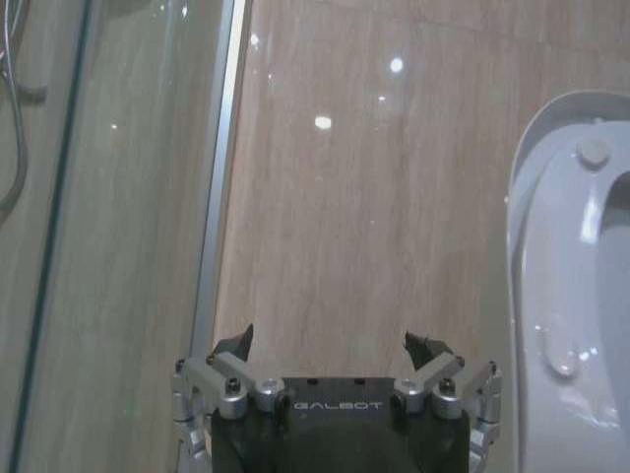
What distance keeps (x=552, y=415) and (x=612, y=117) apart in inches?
13.96

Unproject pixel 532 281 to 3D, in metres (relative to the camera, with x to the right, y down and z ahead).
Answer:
(0.233, 0.033, 0.342)

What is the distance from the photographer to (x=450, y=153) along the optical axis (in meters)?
0.677

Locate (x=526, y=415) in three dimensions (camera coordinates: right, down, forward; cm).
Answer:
(20.0, 12.4, 30.0)

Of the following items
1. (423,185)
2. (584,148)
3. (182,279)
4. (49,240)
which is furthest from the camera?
(423,185)

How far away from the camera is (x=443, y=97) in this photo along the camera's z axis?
0.691 metres

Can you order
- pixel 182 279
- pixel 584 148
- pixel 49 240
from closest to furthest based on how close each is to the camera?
pixel 49 240
pixel 584 148
pixel 182 279

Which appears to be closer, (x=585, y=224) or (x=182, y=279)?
(x=585, y=224)

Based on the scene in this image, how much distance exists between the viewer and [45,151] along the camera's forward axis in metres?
0.253

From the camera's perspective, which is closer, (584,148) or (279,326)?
(584,148)

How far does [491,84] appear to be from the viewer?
2.272ft

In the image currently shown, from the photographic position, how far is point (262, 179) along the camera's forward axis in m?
0.670

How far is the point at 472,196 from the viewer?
66.5 cm

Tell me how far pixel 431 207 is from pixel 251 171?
0.381 metres

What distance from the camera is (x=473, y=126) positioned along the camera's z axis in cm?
68.3

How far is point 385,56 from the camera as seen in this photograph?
0.699 m

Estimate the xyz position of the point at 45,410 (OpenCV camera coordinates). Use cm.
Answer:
(-22.2, 10.4, 26.2)

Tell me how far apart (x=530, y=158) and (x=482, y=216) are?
0.862ft

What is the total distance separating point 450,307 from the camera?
0.638 m

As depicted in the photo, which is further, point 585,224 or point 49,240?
point 585,224

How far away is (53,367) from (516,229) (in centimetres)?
47.3

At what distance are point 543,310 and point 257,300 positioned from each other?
0.473 m

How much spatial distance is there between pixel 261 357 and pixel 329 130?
37.7cm
